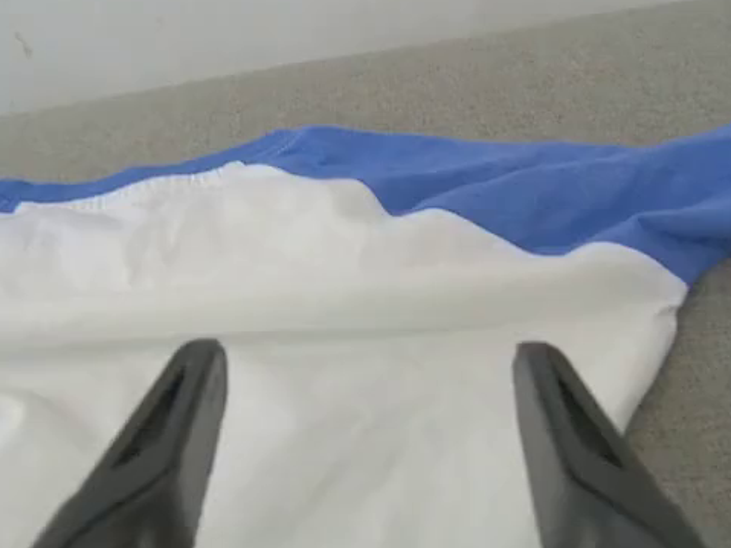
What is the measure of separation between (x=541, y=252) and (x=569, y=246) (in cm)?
1.2

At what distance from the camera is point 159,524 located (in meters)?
0.082

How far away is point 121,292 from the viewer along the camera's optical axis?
26.6 cm

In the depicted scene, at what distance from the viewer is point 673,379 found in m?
0.227

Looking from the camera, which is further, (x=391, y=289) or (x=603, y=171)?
(x=603, y=171)

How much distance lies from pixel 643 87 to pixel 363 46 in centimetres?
26.3

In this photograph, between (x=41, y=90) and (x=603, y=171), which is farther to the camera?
(x=41, y=90)

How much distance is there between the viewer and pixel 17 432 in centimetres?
22.3

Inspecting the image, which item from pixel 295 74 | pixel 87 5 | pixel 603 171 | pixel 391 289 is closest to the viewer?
pixel 391 289

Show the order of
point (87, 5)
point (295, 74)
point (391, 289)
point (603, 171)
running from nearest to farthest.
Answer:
1. point (391, 289)
2. point (603, 171)
3. point (295, 74)
4. point (87, 5)

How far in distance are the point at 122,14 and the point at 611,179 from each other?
1.349 feet

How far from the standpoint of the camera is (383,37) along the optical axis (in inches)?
22.41

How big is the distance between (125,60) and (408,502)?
481 millimetres

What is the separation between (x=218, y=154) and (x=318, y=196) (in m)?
0.083

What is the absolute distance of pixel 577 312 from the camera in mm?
239

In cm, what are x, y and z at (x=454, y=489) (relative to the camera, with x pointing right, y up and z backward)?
(2.2, -5.5, -19.4)

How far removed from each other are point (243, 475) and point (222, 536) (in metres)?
0.019

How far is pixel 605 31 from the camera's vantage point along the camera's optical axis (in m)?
0.423

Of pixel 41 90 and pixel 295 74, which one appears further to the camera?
pixel 41 90

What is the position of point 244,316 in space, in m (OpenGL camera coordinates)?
(-0.039, -0.014, -0.244)

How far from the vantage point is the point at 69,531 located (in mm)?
76

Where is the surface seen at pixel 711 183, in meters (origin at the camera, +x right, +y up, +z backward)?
(0.131, 0.034, -0.284)

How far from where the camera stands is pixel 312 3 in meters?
0.550
